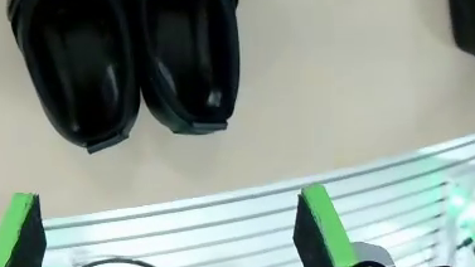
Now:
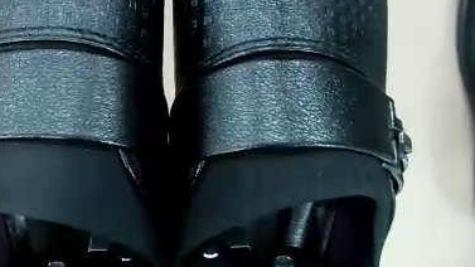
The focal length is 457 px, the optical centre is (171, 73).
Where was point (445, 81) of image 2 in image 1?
out of view
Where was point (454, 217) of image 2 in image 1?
[435, 47]
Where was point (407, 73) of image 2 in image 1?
out of view
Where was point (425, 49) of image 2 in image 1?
out of view
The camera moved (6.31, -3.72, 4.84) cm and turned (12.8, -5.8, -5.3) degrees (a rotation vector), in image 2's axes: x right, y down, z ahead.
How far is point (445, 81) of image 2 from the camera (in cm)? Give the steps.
Same point in image 1: out of view, so can't triangulate
Depth ≈ 34.6 cm
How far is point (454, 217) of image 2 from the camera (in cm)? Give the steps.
Same point in image 1: (435, 47)
Lens distortion: too large to triangulate
Depth ≈ 34.2 cm
